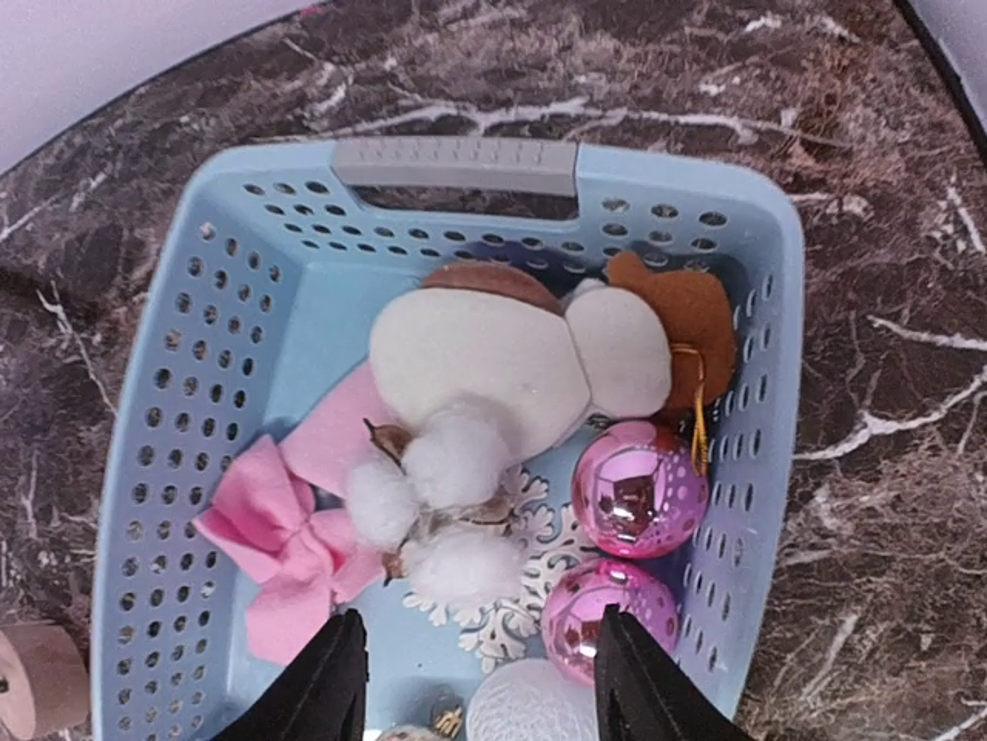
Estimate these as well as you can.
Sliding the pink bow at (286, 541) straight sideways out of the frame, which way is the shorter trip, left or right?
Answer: Left.
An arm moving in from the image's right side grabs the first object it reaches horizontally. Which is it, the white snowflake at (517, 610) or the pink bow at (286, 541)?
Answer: The white snowflake.
